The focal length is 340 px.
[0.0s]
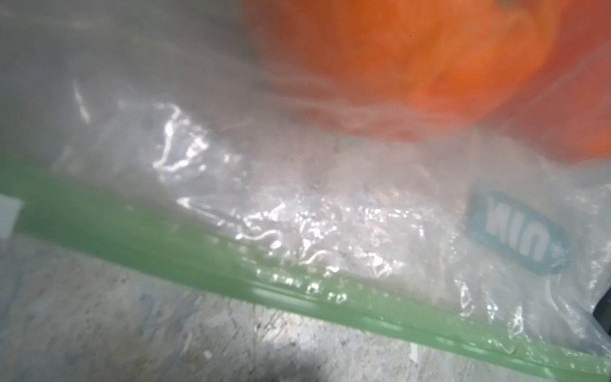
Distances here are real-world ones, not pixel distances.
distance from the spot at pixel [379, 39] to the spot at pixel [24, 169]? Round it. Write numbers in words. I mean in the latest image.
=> eight centimetres
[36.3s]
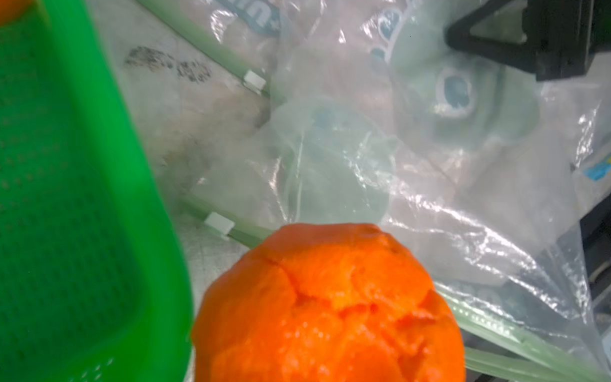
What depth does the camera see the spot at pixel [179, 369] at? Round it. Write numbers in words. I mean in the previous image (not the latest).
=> nine centimetres
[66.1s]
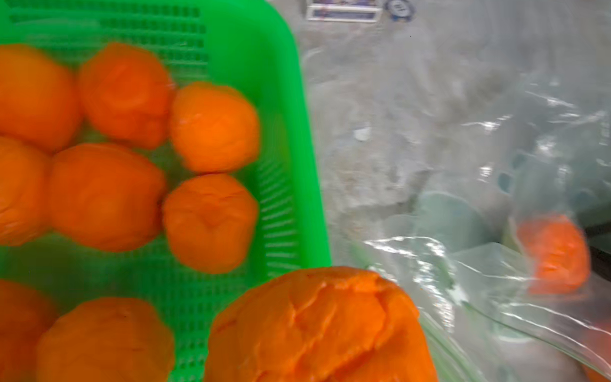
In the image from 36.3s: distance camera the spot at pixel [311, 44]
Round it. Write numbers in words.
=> twenty-seven centimetres
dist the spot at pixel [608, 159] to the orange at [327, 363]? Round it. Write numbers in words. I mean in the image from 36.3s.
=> thirty-nine centimetres
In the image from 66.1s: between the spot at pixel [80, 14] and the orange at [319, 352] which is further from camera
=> the spot at pixel [80, 14]
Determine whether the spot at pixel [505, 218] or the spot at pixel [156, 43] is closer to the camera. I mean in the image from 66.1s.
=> the spot at pixel [156, 43]
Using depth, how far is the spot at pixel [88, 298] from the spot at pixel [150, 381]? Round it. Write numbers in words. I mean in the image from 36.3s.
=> eleven centimetres
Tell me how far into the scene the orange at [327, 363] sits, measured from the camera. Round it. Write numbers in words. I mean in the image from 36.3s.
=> six centimetres
